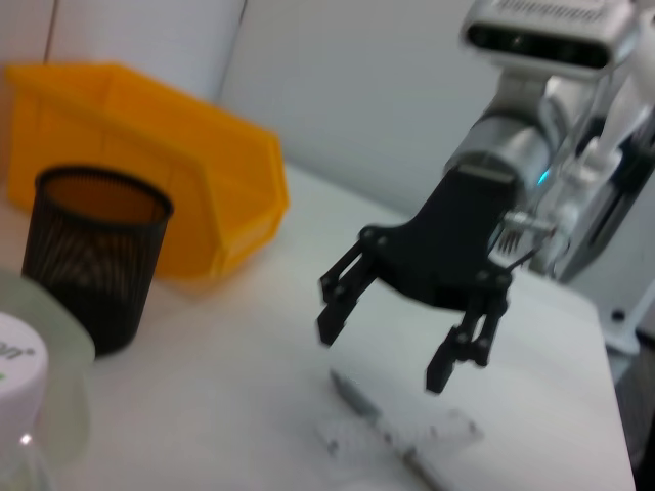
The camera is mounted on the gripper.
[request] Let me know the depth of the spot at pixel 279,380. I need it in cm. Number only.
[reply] 45.1
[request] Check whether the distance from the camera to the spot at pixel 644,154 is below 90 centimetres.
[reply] no
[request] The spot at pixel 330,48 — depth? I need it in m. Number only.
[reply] 0.878
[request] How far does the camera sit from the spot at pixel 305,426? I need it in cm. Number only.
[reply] 41.8
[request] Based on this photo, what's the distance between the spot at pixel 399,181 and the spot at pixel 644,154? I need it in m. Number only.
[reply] 1.270
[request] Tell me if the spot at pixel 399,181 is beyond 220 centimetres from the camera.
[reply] no
